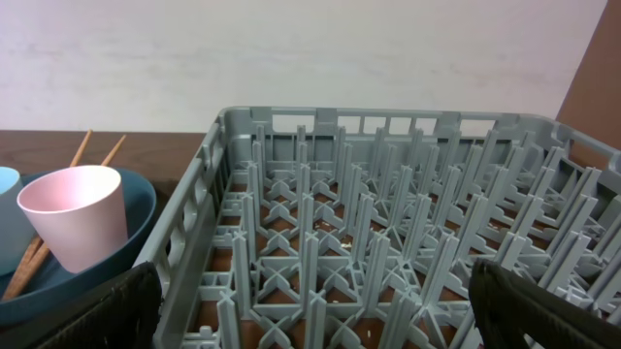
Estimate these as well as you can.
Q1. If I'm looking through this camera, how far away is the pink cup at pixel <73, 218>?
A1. 25 centimeters

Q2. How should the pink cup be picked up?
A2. Grip it gently by its sides, taking care not to knock the light blue cup beside it.

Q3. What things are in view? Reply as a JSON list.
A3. ["dish rack", "pink cup", "light blue cup", "dark blue tray or plate", "wooden sticks", "table", "wall", "gripper fingers"]

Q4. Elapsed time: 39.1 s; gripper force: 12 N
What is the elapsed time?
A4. 39.1 s

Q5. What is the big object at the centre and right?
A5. A grey dish rack

